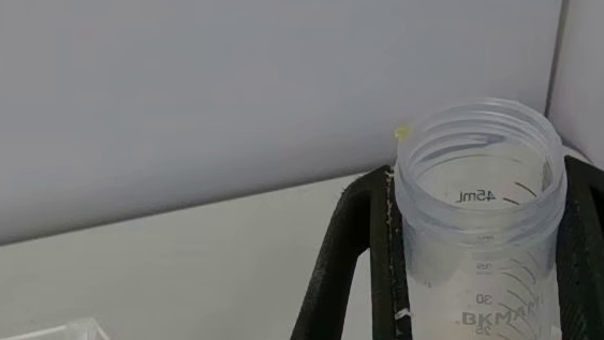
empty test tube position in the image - (477,275)
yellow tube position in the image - Can't see any yellow tube
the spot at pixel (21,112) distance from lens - 30 cm
